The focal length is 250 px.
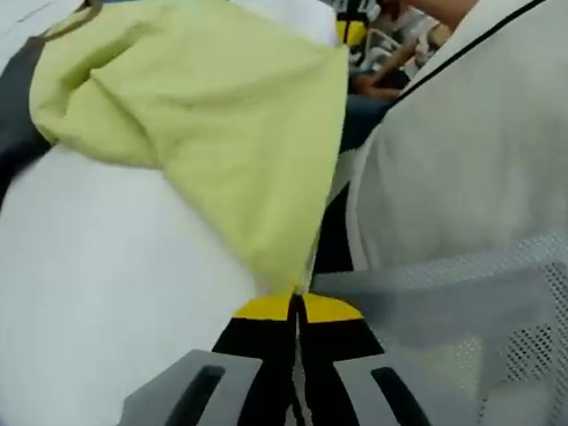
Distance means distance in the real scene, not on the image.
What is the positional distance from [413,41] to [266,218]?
1138 millimetres

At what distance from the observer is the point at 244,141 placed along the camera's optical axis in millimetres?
180

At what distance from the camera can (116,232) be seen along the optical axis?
0.123 metres

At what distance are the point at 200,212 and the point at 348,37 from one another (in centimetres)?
33.0

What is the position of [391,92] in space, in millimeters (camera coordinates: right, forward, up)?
(448, 863, 498)

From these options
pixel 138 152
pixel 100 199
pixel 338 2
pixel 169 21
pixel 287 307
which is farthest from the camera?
pixel 338 2

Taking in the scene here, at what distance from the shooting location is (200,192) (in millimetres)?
153

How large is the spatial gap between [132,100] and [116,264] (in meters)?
0.128

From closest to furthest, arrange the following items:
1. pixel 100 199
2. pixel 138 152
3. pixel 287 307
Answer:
1. pixel 287 307
2. pixel 100 199
3. pixel 138 152

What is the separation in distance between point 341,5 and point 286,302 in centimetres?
42.5

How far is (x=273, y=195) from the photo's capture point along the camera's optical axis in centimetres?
17.3

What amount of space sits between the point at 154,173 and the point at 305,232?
0.367 feet

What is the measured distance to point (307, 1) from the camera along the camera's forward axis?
0.430m

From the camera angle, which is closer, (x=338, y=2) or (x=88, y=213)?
(x=88, y=213)

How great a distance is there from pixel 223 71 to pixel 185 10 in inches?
6.18

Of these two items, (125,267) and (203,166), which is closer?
(125,267)

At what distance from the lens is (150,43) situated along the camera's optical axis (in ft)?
0.607

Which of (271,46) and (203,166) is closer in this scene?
(203,166)

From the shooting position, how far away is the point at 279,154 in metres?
0.189

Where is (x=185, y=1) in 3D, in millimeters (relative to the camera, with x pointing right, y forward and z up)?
(-152, 237, 302)

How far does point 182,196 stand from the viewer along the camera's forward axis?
0.487 feet

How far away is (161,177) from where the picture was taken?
0.148 m

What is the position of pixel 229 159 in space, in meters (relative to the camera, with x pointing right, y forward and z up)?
(-0.039, 0.169, 0.038)
